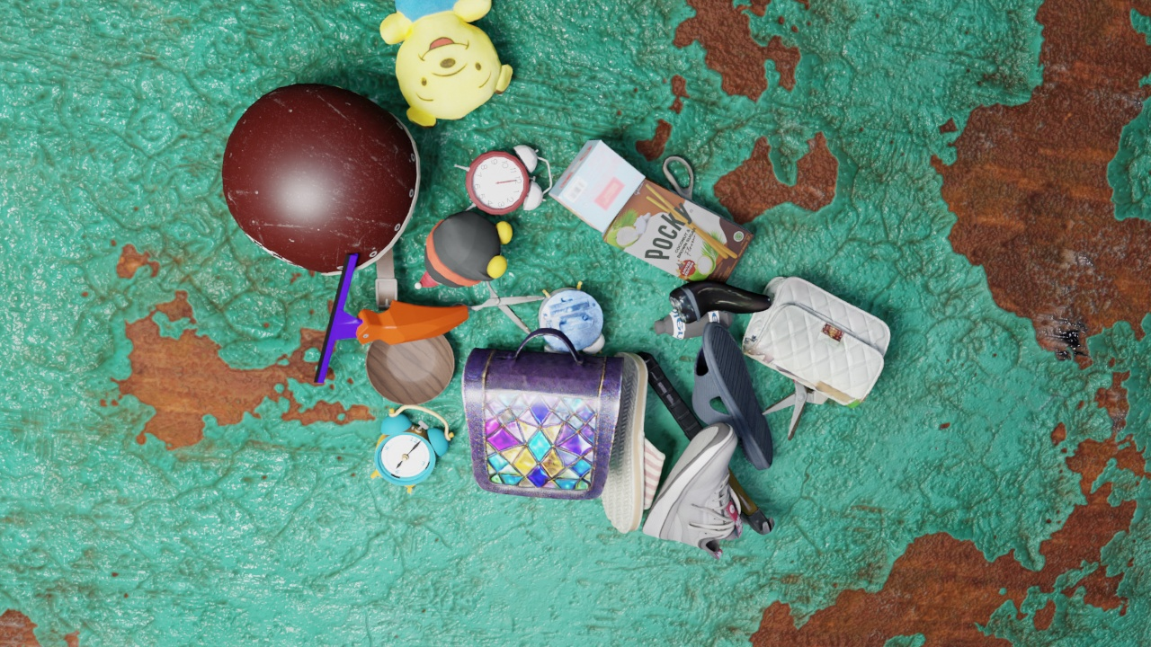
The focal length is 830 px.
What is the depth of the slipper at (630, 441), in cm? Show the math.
Opposite edges: (640, 356), (621, 532)
Physical size across the line of sight ≈ 25.4 cm
Size in pixels = sqrt((640 - 621)^2 + (532 - 356)^2) = 177 px
Depth = focal length * physical size / size in pixels = 830 * 25.4 / 177 = 119.1 cm
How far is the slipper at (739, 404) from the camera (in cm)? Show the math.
Opposite edges: (708, 322), (761, 469)
Physical size across the line of sight ≈ 22.8 cm
Size in pixels = sqrt((761 - 708)^2 + (469 - 322)^2) = 156 px
Depth = focal length * physical size / size in pixels = 830 * 22.8 / 156 = 121.3 cm
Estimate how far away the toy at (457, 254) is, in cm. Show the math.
Opposite edges: (426, 238), (510, 238)
Physical size across the line of sight ≈ 11.1 cm
Size in pixels = 510 - 426 = 84 px
Depth = focal length * physical size / size in pixels = 830 * 11.1 / 84 = 109.7 cm
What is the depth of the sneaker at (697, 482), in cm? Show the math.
Opposite edges: (715, 423), (716, 558)
Physical size across the line of sight ≈ 18.9 cm
Size in pixels = sqrt((716 - 715)^2 + (558 - 423)^2) = 135 px
Depth = focal length * physical size / size in pixels = 830 * 18.9 / 135 = 116.2 cm
